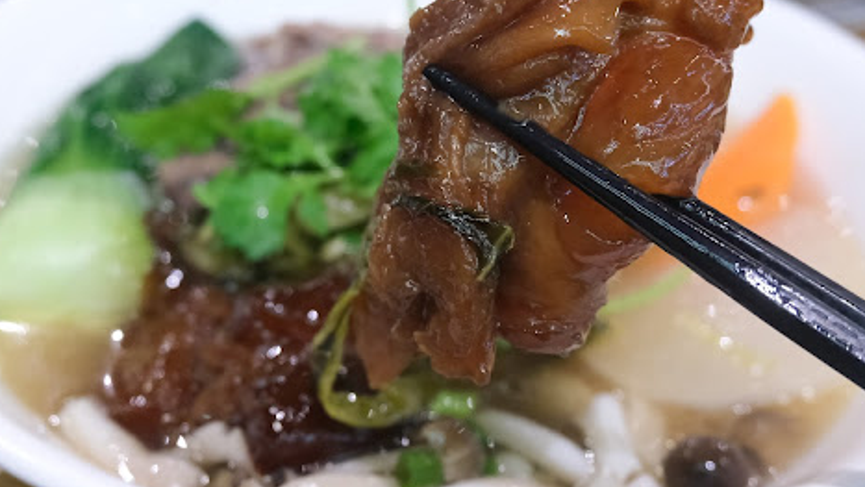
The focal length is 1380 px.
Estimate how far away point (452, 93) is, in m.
0.220
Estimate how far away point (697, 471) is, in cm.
26.2
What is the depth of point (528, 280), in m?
0.221
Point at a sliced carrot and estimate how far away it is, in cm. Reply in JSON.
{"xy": [745, 174], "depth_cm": 30.3}
